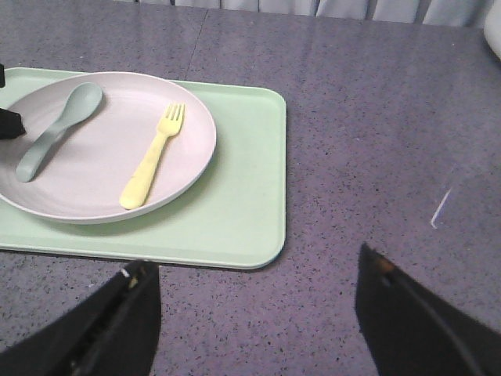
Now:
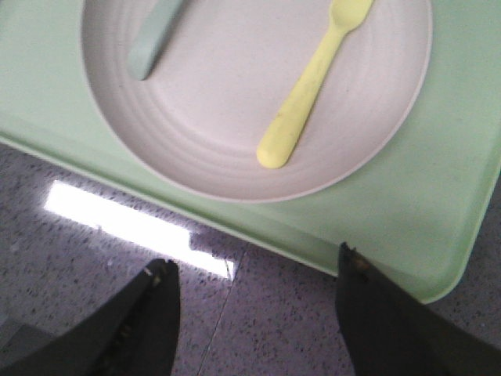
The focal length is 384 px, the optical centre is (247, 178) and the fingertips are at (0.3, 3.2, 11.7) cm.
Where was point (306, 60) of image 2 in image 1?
[145, 150]
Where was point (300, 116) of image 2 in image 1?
[148, 175]
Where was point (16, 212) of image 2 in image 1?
out of view
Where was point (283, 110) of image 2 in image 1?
[135, 174]
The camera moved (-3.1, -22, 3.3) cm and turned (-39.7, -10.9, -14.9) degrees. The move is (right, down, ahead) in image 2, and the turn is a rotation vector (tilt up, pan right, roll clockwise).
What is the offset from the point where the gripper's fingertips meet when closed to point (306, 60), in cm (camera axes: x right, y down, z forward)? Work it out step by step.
Match in image 1: (145, 150)
Lens distortion: small
Corrected for the turn = (145, 150) rotated by (39.7, 10.9, 14.9) degrees = (257, -210)
Shift in y = -210 - 60 = -270 px
Pixels from centre = -210 - 178 = -388 px
Depth = (focal length * move down - pixels from centre * move ahead) / shift = (384 * (-22) - (-388) * 3.3) / (-270) = (-8448 - (-1280.4)) / (-270) = -7167.6 / (-270) = 26.5 cm
Right of the camera = (x - centre x) * depth / focal length = (306 - 247) * 26.5 / 384 = 4.1 cm
Down from the camera = (y - centre y) * depth / focal length = (60 - 178) * 26.5 / 384 = -8.1 cm
Offset = (right, down, depth) - fingertips = (4.1, -8.1, 26.5) - (0.3, 3.2, 11.7) = (3.8, -11.3, 14.8) cm
Between the fingers? no
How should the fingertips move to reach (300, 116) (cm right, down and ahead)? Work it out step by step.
Match in image 1: (148, 175)
Lens distortion: small
Corrected for the turn = (148, 175) rotated by (39.7, 10.9, 14.9) degrees = (254, -164)
Shift in y = -164 - 116 = -280 px
Pixels from centre = -164 - 178 = -342 px
Depth = (focal length * move down - pixels from centre * move ahead) / shift = (384 * (-22) - (-342) * 3.3) / (-280) = (-8448 - (-1128.6)) / (-280) = -7319.4 / (-280) = 26.1 cm
Right of the camera = (x - centre x) * depth / focal length = (300 - 247) * 26.1 / 384 = 3.6 cm
Down from the camera = (y - centre y) * depth / focal length = (116 - 178) * 26.1 / 384 = -4.2 cm
Offset = (right, down, depth) - fingertips = (3.6, -4.2, 26.1) - (0.3, 3.2, 11.7) = (3.3, -7.4, 14.4) cm
Between the fingers? no
